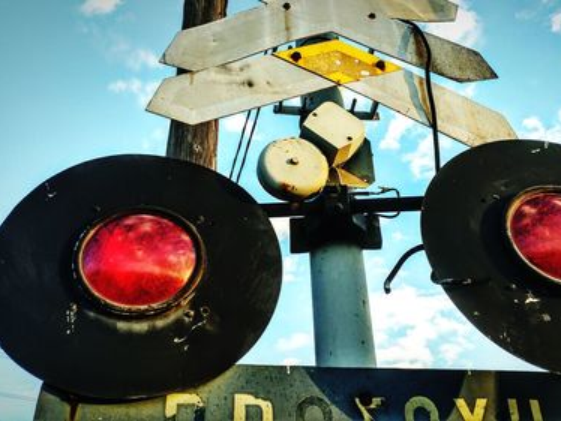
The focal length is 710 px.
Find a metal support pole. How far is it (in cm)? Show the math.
Position in the image: (338, 288)
Edge pixels: (317, 39), (347, 366)
Size in pixels = sqrt((347 - 317)**2 + (366 - 39)**2) = 328 px
Actual size ~ 73.4 cm
Depth = focal length * actual size / size in pixels = 710 * 73.4 / 328 = 158.9 cm
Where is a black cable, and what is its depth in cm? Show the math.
Position in the image: (429, 93)
Edge pixels: (416, 23), (438, 171)
Size in pixels = sqrt((438 - 416)**2 + (171 - 23)**2) = 150 px
Actual size ~ 37.9 cm
Depth = focal length * actual size / size in pixels = 710 * 37.9 / 150 = 179.4 cm
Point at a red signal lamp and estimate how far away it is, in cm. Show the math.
Position in the image: (138, 262)
Edge pixels: (77, 265), (200, 259)
Size in pixels = sqrt((200 - 77)**2 + (265 - 259)**2) = 123 px
Actual size ~ 20.9 cm
Depth = focal length * actual size / size in pixels = 710 * 20.9 / 123 = 120.6 cm
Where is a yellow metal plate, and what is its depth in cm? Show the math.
Position in the image: (338, 62)
Edge pixels: (276, 53), (399, 69)
Size in pixels = sqrt((399 - 276)**2 + (69 - 53)**2) = 124 px
Actual size ~ 33.1 cm
Depth = focal length * actual size / size in pixels = 710 * 33.1 / 124 = 189.5 cm
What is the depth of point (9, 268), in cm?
122.2
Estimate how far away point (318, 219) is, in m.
1.72
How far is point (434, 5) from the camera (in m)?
2.16
